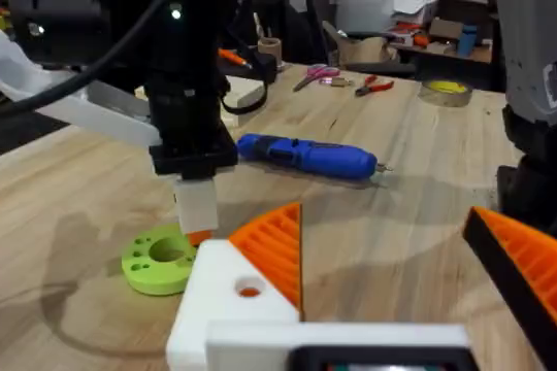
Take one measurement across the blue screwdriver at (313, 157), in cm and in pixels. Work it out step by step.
True span ≈ 4.2 cm
Edge pixels: (312, 172), (316, 142)
Apparent span = √((316 − 312)² + (172 − 142)²) = 30 px
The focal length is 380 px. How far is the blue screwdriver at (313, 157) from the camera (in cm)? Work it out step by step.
Distance = focal length × true span ÷ apparent span = 380 × 4.2 ÷ 30 = 53.2 cm
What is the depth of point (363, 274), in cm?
38.4
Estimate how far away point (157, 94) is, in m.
0.267
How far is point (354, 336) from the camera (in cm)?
10.2
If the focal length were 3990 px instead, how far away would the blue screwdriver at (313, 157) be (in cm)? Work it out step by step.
Distance = focal length × true span ÷ apparent span = 3990 × 4.2 ÷ 30 = 558.6 cm
